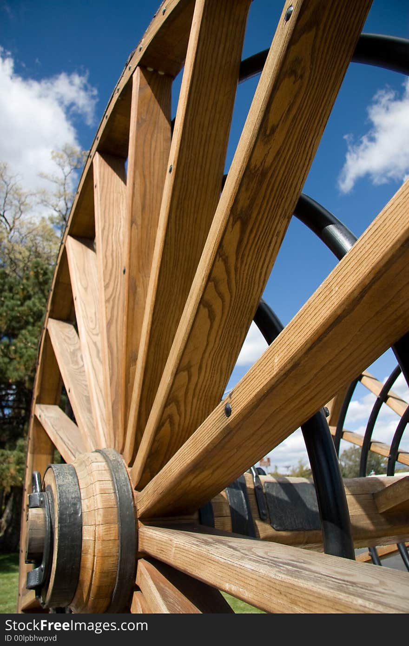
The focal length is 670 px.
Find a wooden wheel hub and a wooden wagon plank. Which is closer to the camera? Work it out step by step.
Wooden wheel hub: pixel (82, 536), depth ≈ 215.3 cm
Wooden wagon plank: pixel (142, 204), depth ≈ 253.3 cm
Comparison: 215.3 < 253.3
Closer: wooden wheel hub
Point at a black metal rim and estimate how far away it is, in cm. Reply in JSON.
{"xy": [124, 532], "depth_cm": 209.8}
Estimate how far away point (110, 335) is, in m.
2.695
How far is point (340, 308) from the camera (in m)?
1.379
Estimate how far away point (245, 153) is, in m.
1.651
